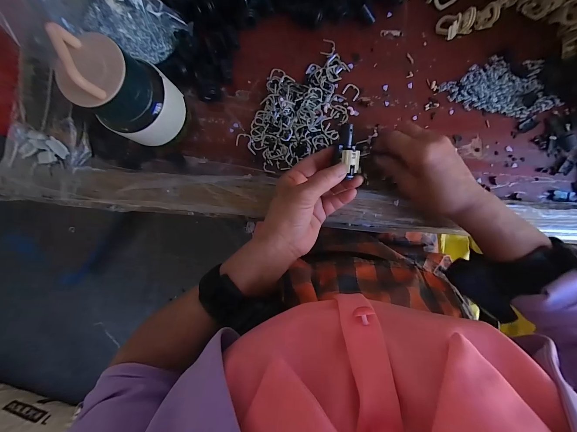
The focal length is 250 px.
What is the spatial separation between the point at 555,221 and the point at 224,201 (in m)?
0.389

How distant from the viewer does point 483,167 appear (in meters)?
0.306

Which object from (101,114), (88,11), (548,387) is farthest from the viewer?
(88,11)

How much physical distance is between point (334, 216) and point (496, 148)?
0.724ft

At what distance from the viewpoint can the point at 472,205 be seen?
0.226 m

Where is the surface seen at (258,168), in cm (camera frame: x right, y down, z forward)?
(-3.8, -5.9, 30.7)

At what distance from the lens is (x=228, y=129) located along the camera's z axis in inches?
12.24

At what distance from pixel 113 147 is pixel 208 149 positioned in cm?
11.9

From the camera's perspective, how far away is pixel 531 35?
30.4 centimetres

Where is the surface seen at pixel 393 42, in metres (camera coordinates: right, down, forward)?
(0.132, -0.218, 0.311)

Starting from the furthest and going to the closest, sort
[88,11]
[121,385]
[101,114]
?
1. [88,11]
2. [101,114]
3. [121,385]

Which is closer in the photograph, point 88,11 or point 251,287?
point 251,287

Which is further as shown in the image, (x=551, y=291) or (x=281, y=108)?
(x=281, y=108)

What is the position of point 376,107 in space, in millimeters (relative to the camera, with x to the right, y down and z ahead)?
(110, -135, 309)

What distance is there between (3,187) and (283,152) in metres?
0.348

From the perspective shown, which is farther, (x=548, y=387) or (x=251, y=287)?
(x=251, y=287)

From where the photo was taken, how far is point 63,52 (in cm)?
17.8

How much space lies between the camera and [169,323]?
0.242 meters

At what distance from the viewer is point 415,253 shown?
0.385 m

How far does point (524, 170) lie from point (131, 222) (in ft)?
3.903

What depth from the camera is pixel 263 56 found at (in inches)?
12.24

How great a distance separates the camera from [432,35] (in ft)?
1.012
